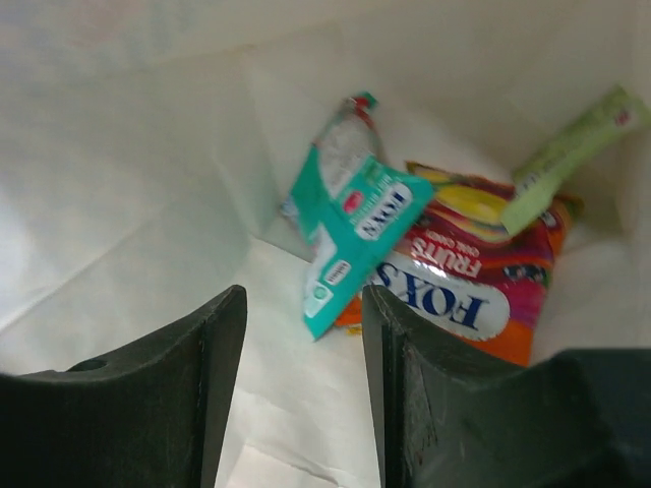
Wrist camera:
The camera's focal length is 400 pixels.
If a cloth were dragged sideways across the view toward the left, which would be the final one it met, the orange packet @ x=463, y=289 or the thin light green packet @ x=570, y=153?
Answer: the orange packet
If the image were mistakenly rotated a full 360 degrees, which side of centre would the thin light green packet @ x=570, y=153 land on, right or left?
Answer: right
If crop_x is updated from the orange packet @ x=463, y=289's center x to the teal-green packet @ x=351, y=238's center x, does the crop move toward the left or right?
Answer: left
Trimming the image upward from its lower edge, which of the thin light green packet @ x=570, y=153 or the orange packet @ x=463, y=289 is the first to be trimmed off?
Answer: the orange packet
